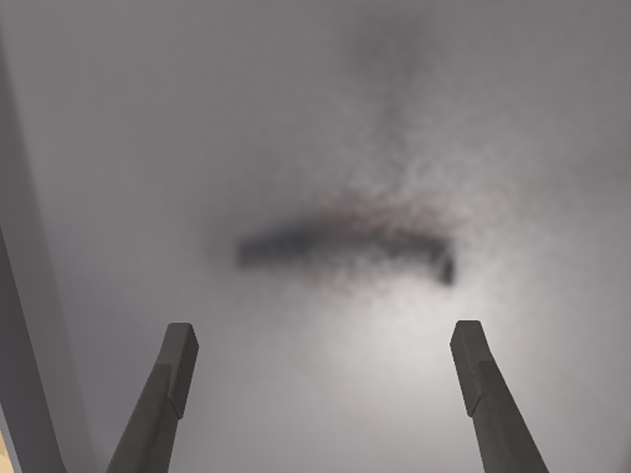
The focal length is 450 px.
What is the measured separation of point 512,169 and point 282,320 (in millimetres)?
86

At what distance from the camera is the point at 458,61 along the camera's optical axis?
115 millimetres

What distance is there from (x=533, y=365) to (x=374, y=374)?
5.2 centimetres

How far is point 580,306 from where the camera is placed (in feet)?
0.442

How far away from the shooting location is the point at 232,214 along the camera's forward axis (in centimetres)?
14.0

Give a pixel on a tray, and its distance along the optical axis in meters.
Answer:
[335, 222], 0.136 meters

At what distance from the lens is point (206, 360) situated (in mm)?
163

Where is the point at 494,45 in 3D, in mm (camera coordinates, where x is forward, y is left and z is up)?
(113, -45, 48)

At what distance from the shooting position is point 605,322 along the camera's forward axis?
0.444 feet

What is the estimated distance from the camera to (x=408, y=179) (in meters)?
0.128

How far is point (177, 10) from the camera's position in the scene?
0.396 ft

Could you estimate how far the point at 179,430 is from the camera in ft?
0.586

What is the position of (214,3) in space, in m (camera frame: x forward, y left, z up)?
(0.119, 0.027, 0.062)

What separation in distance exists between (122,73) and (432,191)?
0.096m

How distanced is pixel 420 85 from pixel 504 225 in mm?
47
